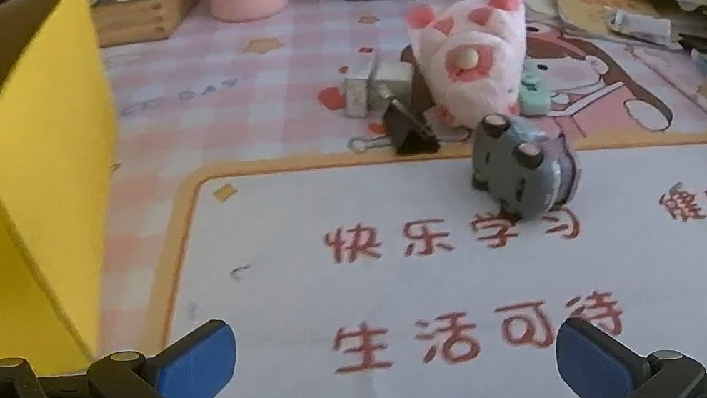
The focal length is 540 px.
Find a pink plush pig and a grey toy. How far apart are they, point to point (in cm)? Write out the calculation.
Pink plush pig: pixel (471, 58), depth ≈ 30.7 cm
Grey toy: pixel (525, 172), depth ≈ 26.2 cm
Offset across the image ≈ 7.3 cm
Depth offset = 30.7 - 26.2 = 4.5 cm
Distance = √(offset across the image² + depth offset²) = √(7.3² + 4.5²) = 8.6 cm
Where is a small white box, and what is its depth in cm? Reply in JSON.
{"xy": [360, 85], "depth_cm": 34.2}
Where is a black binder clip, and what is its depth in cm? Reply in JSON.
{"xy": [410, 133], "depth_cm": 31.7}
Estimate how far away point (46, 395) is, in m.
0.07
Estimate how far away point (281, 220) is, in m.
0.28
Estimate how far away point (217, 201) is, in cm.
29.1
